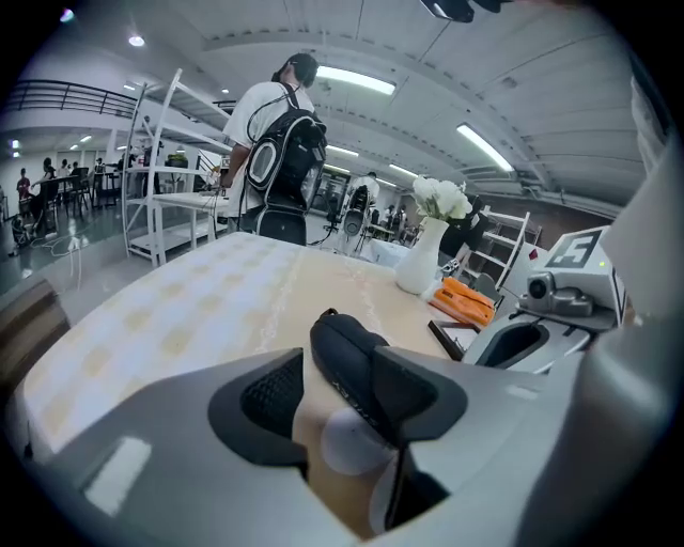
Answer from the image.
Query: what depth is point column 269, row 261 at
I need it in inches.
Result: 14.1 inches
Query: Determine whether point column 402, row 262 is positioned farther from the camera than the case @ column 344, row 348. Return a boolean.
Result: true
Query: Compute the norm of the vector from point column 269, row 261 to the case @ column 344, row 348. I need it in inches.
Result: 12.1 inches
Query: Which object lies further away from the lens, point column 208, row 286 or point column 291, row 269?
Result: point column 291, row 269
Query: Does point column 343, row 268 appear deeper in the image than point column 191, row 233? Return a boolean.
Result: false
